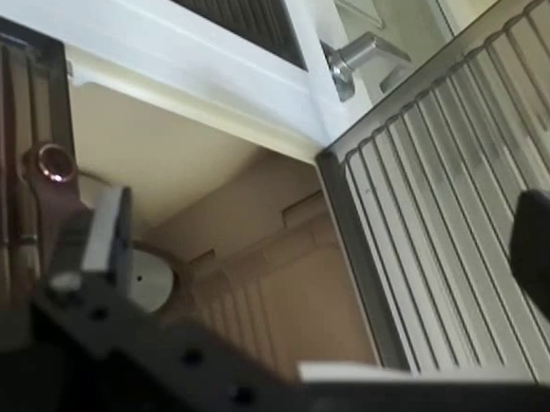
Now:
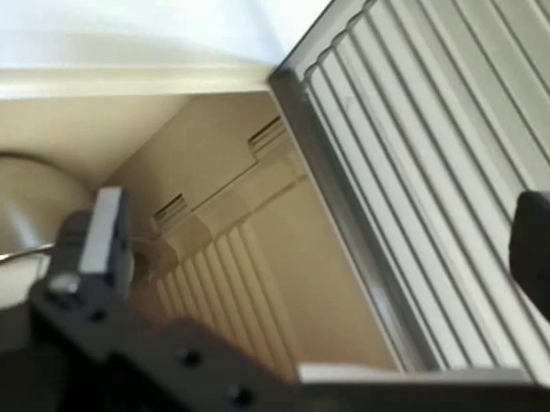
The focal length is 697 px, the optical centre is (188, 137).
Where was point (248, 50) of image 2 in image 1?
[309, 131]
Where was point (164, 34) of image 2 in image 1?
[259, 100]
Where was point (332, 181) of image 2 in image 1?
[352, 243]
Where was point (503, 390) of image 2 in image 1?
on the gripper
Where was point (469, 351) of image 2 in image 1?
hidden
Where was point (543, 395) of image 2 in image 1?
on the gripper
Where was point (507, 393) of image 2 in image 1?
on the gripper
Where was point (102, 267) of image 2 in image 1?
on the gripper
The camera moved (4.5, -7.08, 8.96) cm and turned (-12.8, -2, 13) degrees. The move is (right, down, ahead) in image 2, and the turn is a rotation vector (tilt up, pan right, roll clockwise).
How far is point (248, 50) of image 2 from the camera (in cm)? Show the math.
Same point in image 1: (309, 131)
Lens distortion: small
Without the rotation = (309, 131) rotated by (12.8, 2, -13) degrees = (316, -58)
Parallax in y = -58 - 50 = -108 px
Pixels from centre = -58 - 137 = -195 px
Depth = (focal length × move down - pixels from centre × move ahead) / parallax = (697 × (-7.08) - (-195) × 8.96) / (-108) = (-4934.76 - (-1747.2)) / (-108) = -3187.56 / (-108) = 29.5 cm
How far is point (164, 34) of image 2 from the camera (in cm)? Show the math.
Same point in image 1: (259, 100)
Lens distortion: small
Without the rotation = (259, 100) rotated by (12.8, 2, -13) degrees = (258, -79)
Parallax in y = -79 - 34 = -113 px
Pixels from centre = -79 - 137 = -216 px
Depth = (focal length × move down - pixels from centre × move ahead) / parallax = (697 × (-7.08) - (-216) × 8.96) / (-113) = (-4934.76 - (-1935.36)) / (-113) = -2999.4 / (-113) = 26.5 cm
